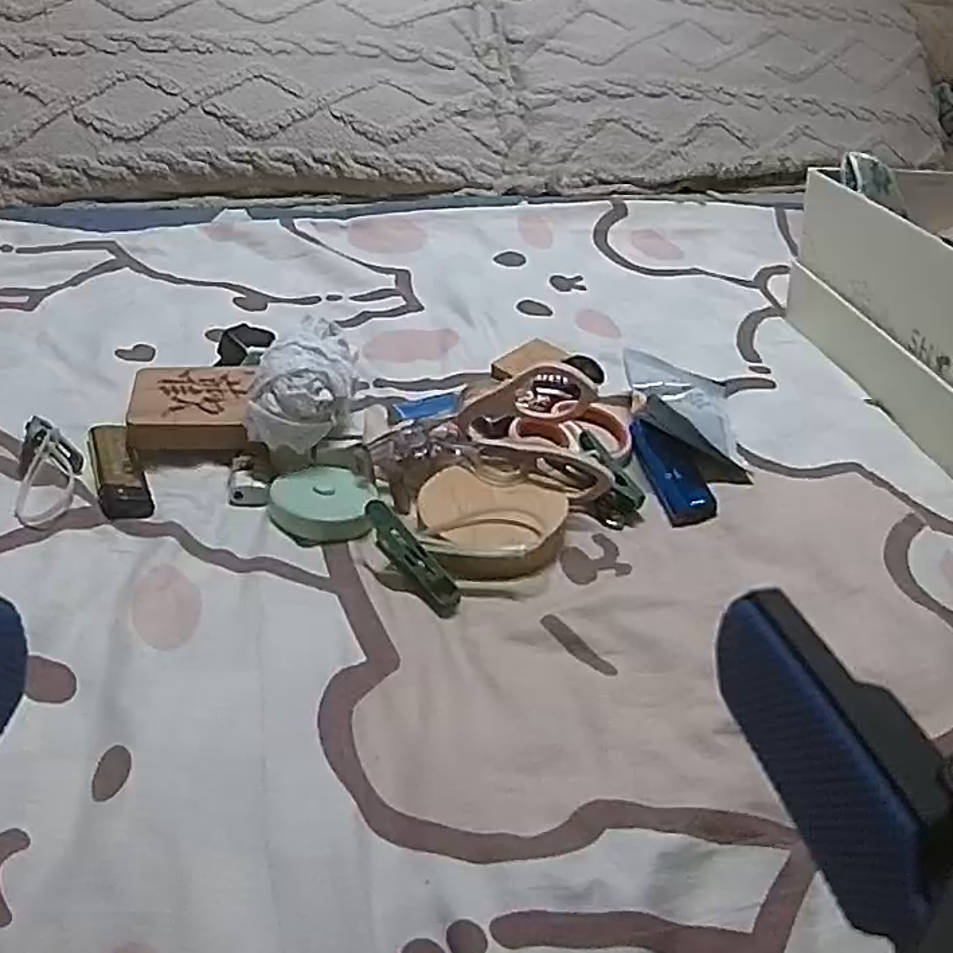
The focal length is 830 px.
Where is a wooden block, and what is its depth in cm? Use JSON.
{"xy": [188, 406], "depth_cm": 41.8}
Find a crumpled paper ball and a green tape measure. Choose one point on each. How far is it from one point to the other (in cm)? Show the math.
Crumpled paper ball: at (300, 383), depth ≈ 38.2 cm
Green tape measure: at (323, 507), depth ≈ 35.9 cm
Difference in the image plane ≈ 5.5 cm
Depth difference = 38.2 - 35.9 = 2.3 cm
Straight-line distance = √(difference in the image plane² + depth difference²) = √(5.5² + 2.3²) = 6.0 cm
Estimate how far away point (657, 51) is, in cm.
93.0
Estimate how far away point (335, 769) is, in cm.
23.7
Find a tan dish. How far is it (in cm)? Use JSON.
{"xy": [488, 514], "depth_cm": 34.9}
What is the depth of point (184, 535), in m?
0.348
